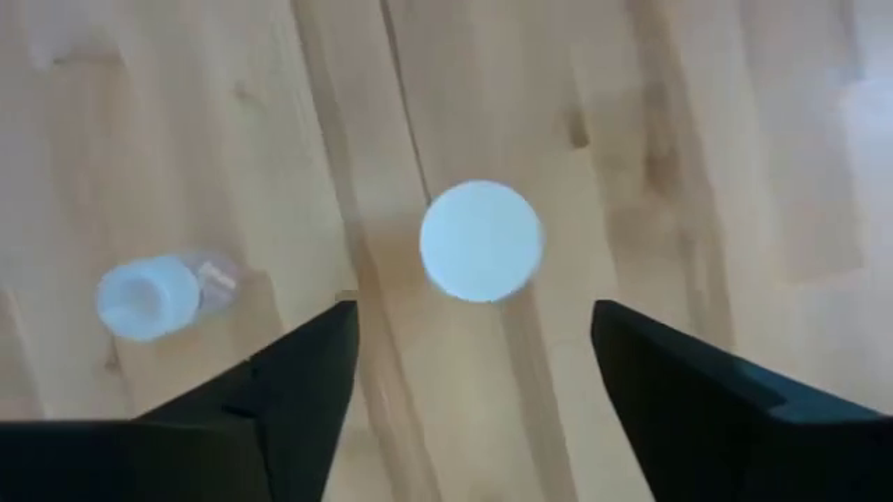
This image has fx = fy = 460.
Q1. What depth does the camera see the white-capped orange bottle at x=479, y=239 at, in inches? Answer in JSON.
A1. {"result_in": 6.6}

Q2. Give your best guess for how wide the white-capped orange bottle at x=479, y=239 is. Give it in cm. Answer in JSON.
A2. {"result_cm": 4.6}

